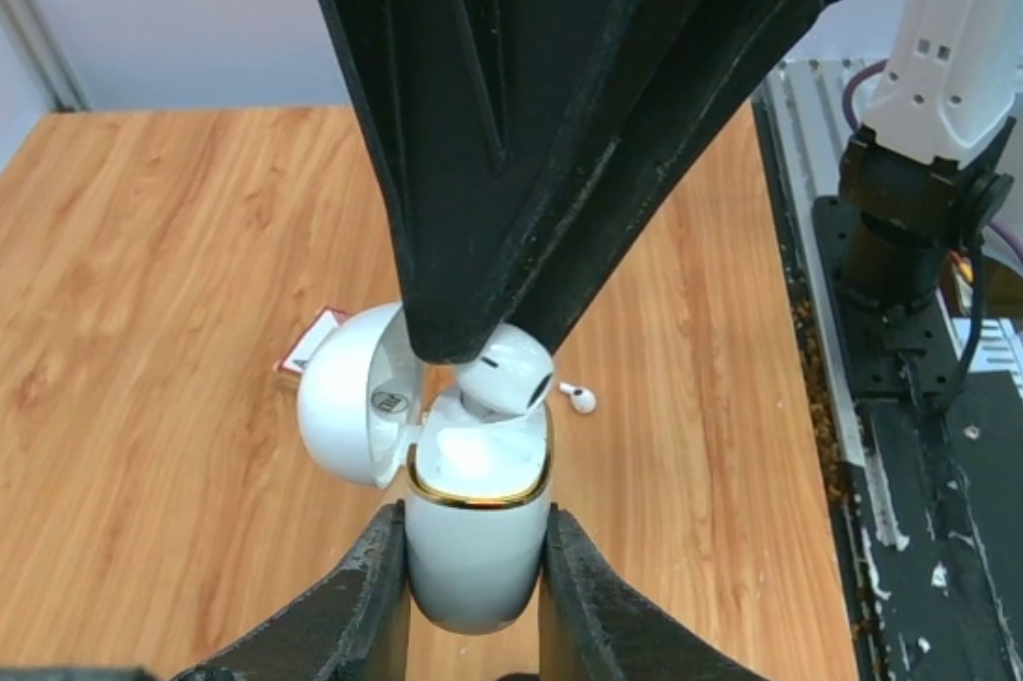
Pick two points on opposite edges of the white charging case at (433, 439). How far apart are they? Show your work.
Real size ≈ 4.9 cm
Edges: (350, 320), (534, 581)
Size in pixels = √((534 − 350)² + (581 − 320)²) = 319 px
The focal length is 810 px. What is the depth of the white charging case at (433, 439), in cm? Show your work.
Depth = focal length × real size / size in pixels = 810 × 4.9 / 319 = 12.4 cm
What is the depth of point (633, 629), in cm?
9.2
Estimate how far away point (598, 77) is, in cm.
10.7
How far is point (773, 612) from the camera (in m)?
0.45
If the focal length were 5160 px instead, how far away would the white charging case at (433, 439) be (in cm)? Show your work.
Depth = focal length × real size / size in pixels = 5160 × 4.9 / 319 = 79.3 cm
